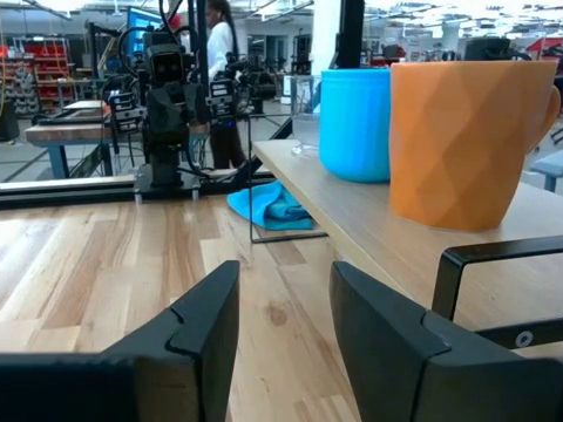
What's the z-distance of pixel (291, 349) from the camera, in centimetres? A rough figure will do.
~36 cm
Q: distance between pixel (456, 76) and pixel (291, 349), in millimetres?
~265 mm
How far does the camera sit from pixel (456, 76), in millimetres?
~206 mm
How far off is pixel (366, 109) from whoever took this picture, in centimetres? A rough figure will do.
~30 cm
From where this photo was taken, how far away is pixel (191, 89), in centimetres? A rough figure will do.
~61 cm
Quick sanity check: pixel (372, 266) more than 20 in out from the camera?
no
